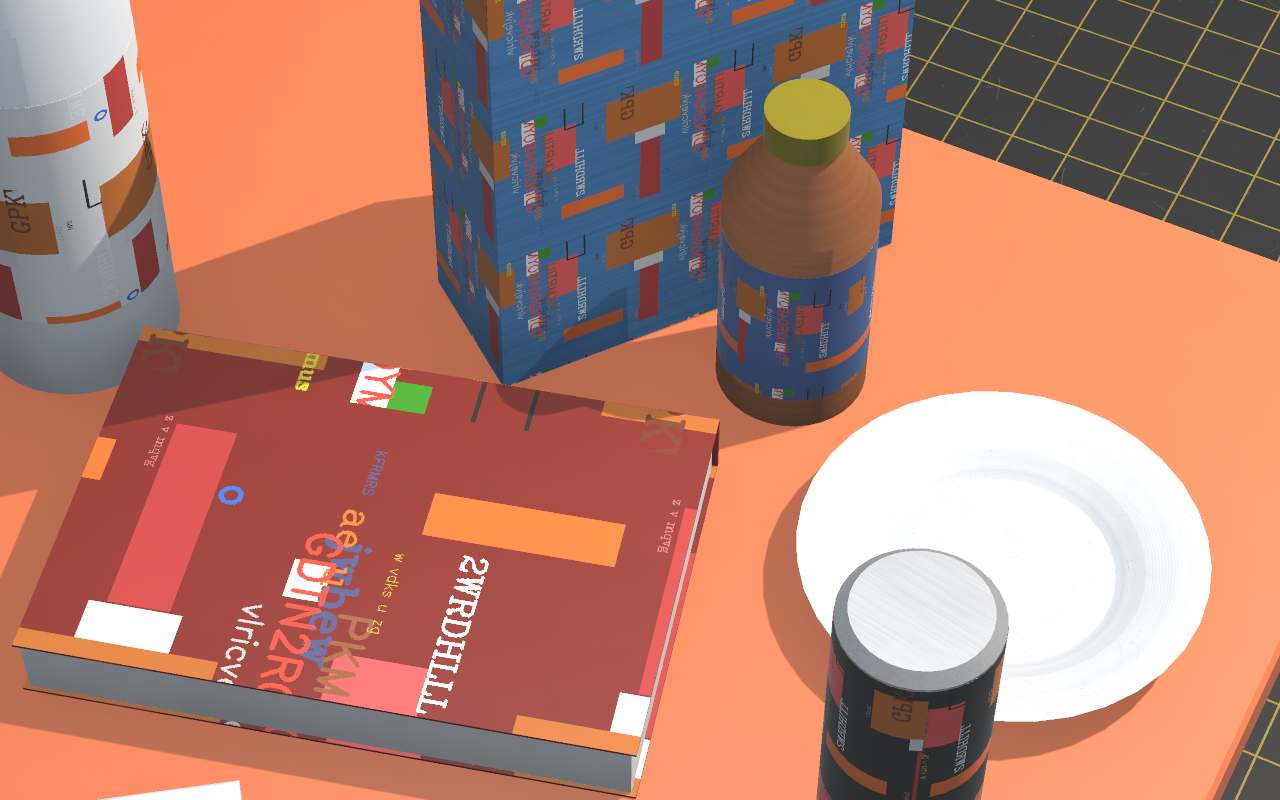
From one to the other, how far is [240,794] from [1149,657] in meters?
0.314

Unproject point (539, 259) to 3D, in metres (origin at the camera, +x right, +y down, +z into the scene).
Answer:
(-0.036, -0.051, 1.115)

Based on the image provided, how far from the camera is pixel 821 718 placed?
1.064 m

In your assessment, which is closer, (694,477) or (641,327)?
(694,477)

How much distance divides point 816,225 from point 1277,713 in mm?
850

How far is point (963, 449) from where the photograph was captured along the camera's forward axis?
112.9 centimetres

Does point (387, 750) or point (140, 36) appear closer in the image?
point (387, 750)

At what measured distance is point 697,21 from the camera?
1063mm

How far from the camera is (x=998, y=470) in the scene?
1128mm

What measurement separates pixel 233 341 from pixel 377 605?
0.134 metres

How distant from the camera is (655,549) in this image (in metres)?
1.078

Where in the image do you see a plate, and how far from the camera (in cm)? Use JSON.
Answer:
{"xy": [1034, 527], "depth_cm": 111.3}

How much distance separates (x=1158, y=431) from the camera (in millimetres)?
1148

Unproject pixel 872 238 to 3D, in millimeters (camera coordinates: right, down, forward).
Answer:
(82, -57, 1091)

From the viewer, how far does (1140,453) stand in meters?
1.121

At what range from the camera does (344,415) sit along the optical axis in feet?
3.662

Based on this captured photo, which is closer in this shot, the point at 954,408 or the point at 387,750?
the point at 387,750

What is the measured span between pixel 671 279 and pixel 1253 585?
9.54 inches
